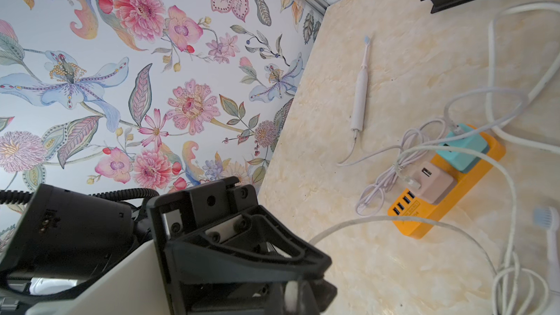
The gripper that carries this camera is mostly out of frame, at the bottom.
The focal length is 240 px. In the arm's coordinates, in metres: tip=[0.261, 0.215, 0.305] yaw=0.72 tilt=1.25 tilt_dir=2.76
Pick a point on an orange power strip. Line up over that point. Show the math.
Orange power strip: pixel (456, 193)
Where the gripper would land: (519, 314)
Gap right in the image ≈ -0.010 m
Gap up in the image ≈ 0.125 m
Image right, in the arm's axes = (cos(yaw), sin(yaw)) = (cos(0.72), sin(0.72)) = (0.752, 0.659)
Image up, in the arm's axes = (-sin(yaw), cos(yaw)) = (-0.659, 0.752)
Move = gap right · image right + gap up · image up = -0.010 · (0.752, 0.659) + 0.125 · (-0.659, 0.752) = (-0.090, 0.087) m
Goal = tip + move = (0.261, 0.215) + (-0.090, 0.087) = (0.171, 0.302) m
Length of the move = √((-0.090)² + 0.087²) = 0.125 m
Lined up before the move (within 0.02 m)? 0.125 ≥ 0.02, so no
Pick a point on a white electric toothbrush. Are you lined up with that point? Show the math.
White electric toothbrush: pixel (555, 313)
Where the gripper would land: (519, 314)
Gap right in the image ≈ 0.029 m
Gap up in the image ≈ 0.001 m
Image right, in the arm's axes = (cos(yaw), sin(yaw)) = (cos(0.72), sin(0.72)) = (0.752, 0.659)
Image up, in the arm's axes = (-sin(yaw), cos(yaw)) = (-0.659, 0.752)
Move = gap right · image right + gap up · image up = 0.029 · (0.752, 0.659) + 0.001 · (-0.659, 0.752) = (0.021, 0.020) m
Goal = tip + move = (0.261, 0.215) + (0.021, 0.020) = (0.282, 0.235) m
Length of the move = √(0.021² + 0.020²) = 0.029 m
Lined up (within 0.02 m)? 0.029 ≥ 0.02, so no
